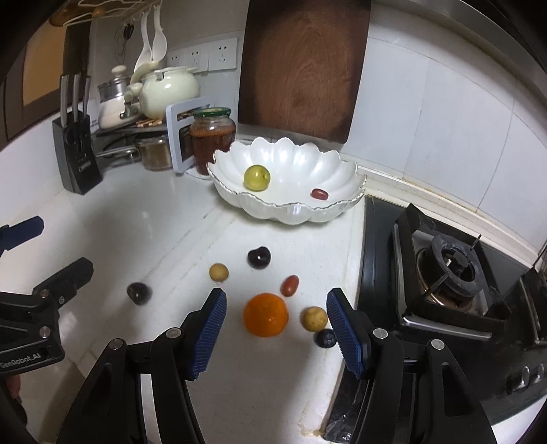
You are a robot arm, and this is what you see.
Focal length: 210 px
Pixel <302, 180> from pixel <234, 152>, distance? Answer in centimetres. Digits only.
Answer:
15.7
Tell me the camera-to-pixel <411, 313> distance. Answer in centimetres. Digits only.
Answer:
20.2
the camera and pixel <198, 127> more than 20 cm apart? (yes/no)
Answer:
yes
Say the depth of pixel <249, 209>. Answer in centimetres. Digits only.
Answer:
29.2
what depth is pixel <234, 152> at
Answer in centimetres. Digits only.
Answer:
41.0
